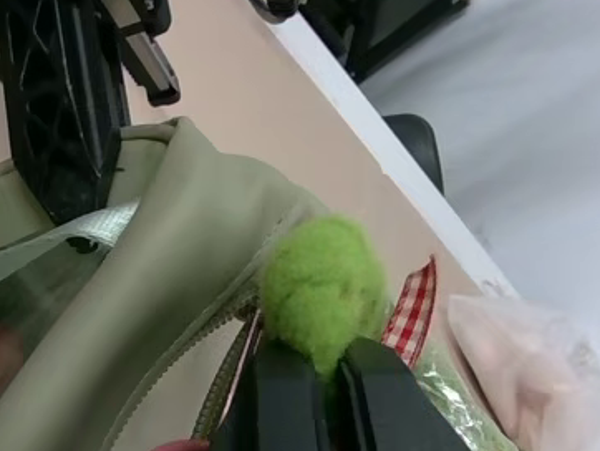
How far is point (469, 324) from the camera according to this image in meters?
0.618

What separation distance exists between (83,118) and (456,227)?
722 millimetres

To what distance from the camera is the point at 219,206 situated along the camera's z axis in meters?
0.120

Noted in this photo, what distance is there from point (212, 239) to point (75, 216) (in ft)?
0.162

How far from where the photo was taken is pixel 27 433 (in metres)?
0.081

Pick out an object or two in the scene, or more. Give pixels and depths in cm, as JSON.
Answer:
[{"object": "green plush keychain", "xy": [325, 284], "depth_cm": 9.3}]

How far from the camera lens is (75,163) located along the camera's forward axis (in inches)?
5.85

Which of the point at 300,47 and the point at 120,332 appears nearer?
the point at 120,332

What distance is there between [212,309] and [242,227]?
2.0cm

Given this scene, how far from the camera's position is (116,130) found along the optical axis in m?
0.157

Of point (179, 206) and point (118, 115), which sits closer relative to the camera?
point (179, 206)

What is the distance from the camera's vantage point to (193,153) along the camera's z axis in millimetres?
129

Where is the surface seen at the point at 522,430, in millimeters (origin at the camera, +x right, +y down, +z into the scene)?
(208, 191, 605)

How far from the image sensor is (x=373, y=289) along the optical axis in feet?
0.321

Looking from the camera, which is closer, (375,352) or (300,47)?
(375,352)

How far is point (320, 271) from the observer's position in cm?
9.4

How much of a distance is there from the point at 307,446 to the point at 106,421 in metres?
0.041

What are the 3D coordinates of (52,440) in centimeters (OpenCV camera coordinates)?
(-3.3, 2.9, 8.3)
